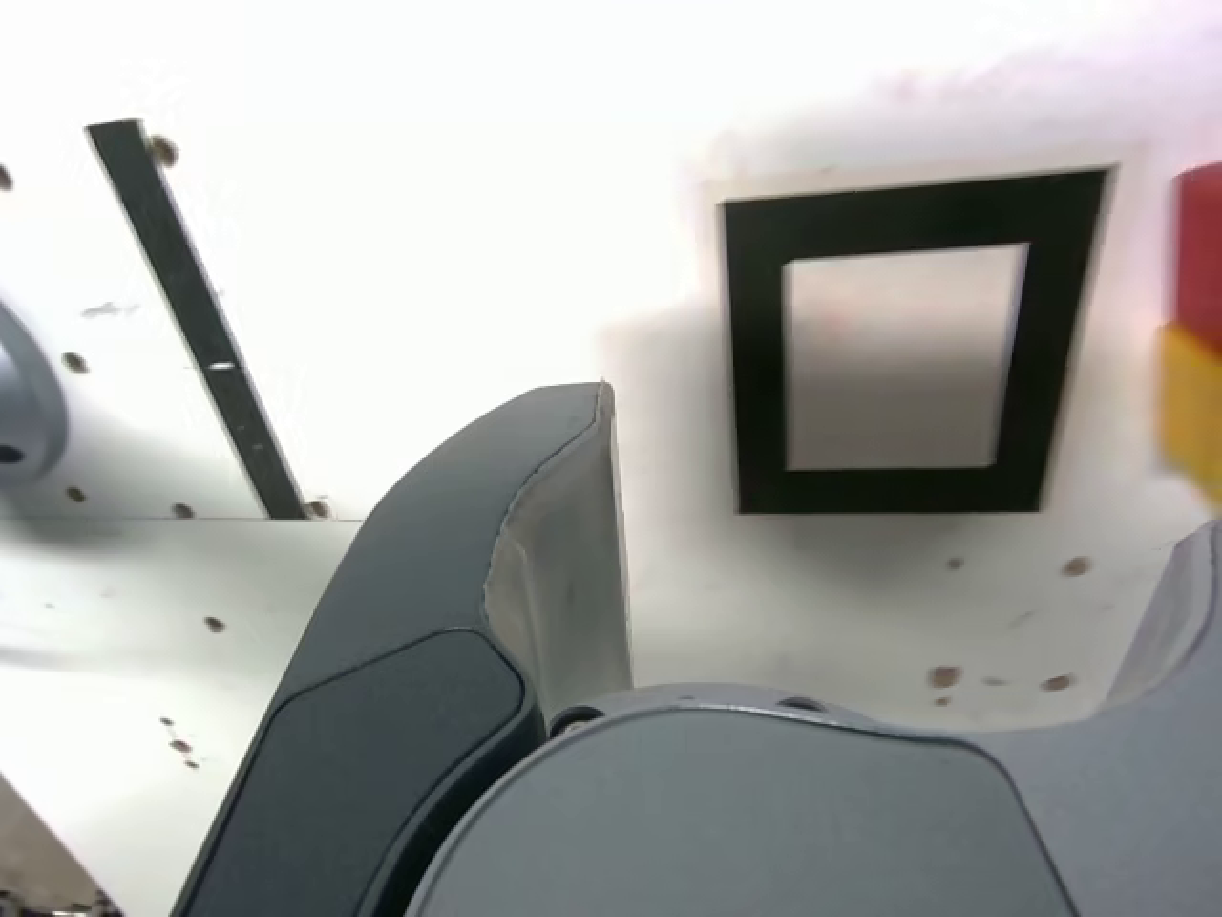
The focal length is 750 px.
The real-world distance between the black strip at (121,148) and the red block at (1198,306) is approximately 307 millimetres.
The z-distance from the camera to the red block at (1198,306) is 185 millimetres.
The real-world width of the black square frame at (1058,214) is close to 96 millimetres.
